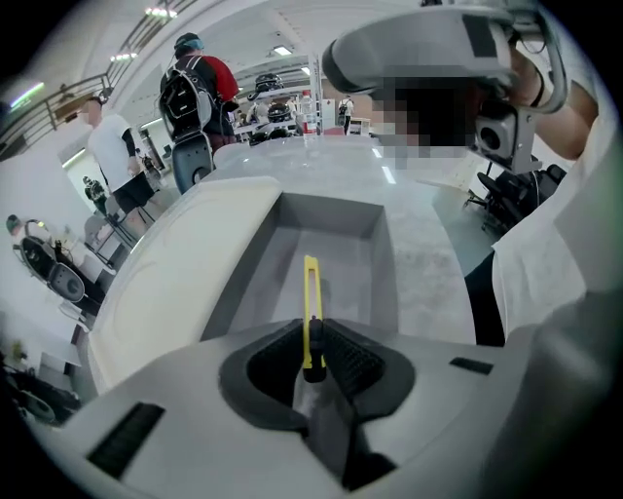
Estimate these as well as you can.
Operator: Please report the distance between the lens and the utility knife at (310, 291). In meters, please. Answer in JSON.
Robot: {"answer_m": 0.13}
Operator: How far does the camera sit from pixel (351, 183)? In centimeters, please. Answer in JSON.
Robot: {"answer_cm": 31}
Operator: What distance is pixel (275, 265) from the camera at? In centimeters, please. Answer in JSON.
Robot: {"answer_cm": 18}
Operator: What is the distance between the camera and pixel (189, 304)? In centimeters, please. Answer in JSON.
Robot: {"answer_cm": 8}
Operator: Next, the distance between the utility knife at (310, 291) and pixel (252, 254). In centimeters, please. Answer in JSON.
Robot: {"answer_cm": 7}
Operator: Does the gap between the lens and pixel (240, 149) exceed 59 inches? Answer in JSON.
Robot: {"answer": false}
